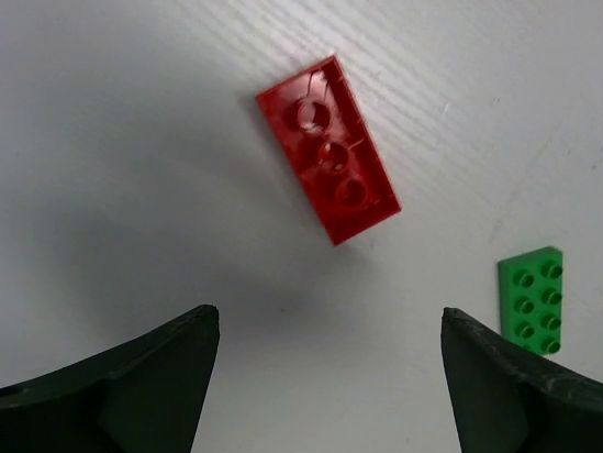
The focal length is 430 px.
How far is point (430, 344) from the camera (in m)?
0.23
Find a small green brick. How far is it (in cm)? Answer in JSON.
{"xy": [531, 275], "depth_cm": 21.6}
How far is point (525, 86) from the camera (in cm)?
18.9
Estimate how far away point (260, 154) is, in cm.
17.7
